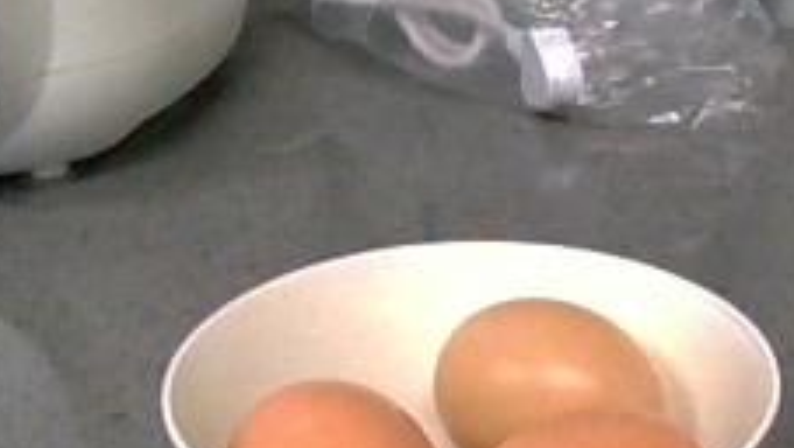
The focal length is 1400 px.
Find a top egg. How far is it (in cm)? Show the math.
Location: (526, 362)
Endpoints: (434, 395), (637, 345)
Apparent size = sqrt((637 - 434)^2 + (395 - 345)^2) = 209 px
True size: about 4.5 cm
Depth = focal length * true size / apparent size = 1400 * 4.5 / 209 = 30.1 cm
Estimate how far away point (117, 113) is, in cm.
46.5
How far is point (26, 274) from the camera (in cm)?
41.3
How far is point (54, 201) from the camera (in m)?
0.461
